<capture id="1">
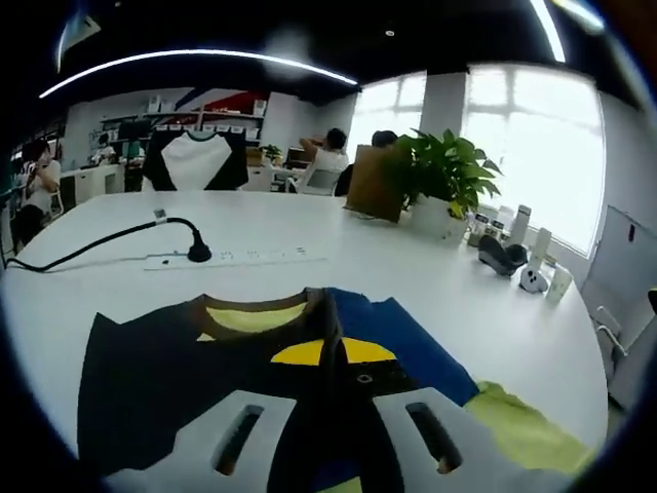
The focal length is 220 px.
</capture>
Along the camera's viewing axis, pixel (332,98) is 4.3 m out.
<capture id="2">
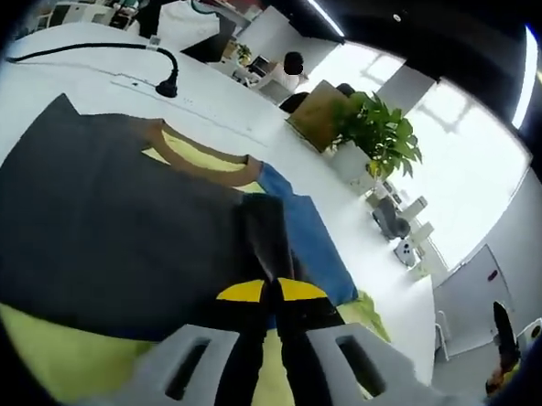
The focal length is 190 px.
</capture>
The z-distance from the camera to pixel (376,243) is 0.4 m.
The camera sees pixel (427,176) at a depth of 1.7 m.
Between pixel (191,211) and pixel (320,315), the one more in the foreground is pixel (320,315).
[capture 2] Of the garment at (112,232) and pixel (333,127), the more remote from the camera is pixel (333,127).
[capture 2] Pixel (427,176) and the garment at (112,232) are 2.5 m apart.
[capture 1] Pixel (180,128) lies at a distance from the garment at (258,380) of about 5.2 m.
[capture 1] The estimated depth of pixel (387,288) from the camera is 0.3 m.
